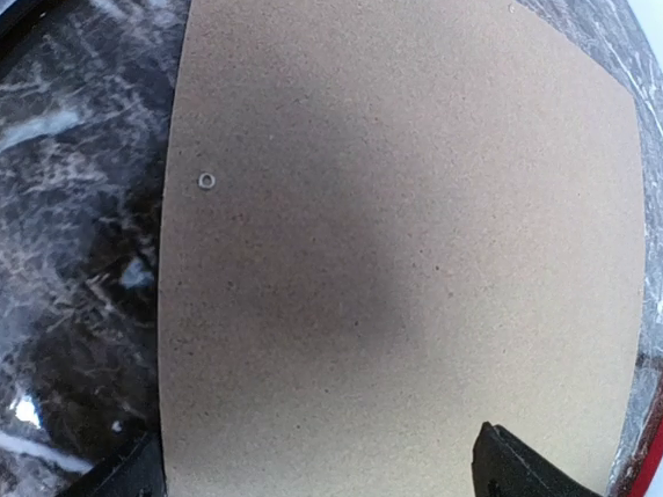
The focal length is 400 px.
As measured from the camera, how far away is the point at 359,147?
11.8 cm

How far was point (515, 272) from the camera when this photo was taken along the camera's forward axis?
149mm

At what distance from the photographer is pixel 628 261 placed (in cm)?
21.0

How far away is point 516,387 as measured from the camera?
15.1cm

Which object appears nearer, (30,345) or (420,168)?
(30,345)

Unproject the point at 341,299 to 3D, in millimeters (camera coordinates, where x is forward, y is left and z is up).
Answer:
(115, -3, -15)

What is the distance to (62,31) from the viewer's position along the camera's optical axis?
80 mm

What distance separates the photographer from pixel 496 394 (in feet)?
0.48

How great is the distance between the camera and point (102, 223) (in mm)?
88

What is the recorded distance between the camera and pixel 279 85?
108 mm

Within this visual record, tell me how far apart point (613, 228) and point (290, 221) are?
0.661 feet

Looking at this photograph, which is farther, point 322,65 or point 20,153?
point 322,65

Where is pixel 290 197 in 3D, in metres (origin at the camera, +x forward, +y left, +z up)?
(0.109, 0.011, 0.014)

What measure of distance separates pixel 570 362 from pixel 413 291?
0.12 metres

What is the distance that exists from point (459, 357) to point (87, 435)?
12.2 centimetres

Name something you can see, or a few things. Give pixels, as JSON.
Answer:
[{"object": "small ring", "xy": [206, 181]}]

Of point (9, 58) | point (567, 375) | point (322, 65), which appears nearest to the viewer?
point (9, 58)

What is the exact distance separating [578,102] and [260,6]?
0.587ft
